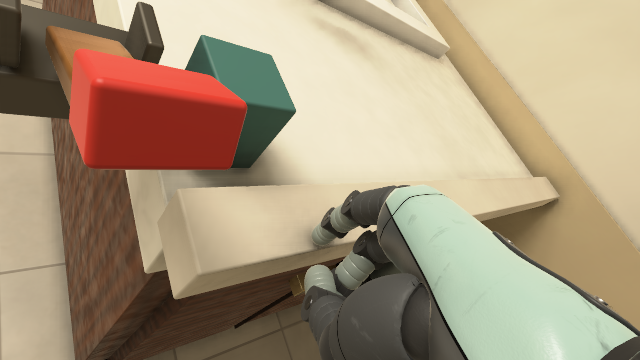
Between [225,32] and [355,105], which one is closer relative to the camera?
[225,32]

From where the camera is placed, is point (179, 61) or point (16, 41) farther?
point (179, 61)

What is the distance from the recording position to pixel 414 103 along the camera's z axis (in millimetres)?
535

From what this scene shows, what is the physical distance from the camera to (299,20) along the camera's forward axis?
0.442m

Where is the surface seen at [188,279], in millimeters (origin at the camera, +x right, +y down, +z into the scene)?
(-67, 51, 172)

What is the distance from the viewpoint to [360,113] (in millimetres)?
403

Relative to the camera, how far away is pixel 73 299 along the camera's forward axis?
80.2 cm

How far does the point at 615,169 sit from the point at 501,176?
0.795ft

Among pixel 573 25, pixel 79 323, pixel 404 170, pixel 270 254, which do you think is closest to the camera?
pixel 270 254

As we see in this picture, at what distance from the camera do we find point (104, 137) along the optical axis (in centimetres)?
6.8

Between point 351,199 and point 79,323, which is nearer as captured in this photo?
point 351,199

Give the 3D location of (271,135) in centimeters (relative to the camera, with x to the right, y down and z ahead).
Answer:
(-3.2, -2.9, 21.9)

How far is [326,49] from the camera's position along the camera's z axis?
44.4 cm

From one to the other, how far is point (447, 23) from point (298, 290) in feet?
2.472

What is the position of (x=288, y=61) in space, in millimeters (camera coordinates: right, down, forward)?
(-34, -129, 367)

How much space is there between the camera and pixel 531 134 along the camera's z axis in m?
0.737

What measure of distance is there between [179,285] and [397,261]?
0.124m

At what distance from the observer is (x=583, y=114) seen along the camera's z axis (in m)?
0.675

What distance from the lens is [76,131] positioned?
0.075m

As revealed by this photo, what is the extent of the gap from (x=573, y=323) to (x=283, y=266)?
0.174 metres

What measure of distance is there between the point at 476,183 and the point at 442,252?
39.8cm

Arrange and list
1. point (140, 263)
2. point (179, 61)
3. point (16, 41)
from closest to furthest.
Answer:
1. point (16, 41)
2. point (179, 61)
3. point (140, 263)

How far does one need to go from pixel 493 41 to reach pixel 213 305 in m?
0.824
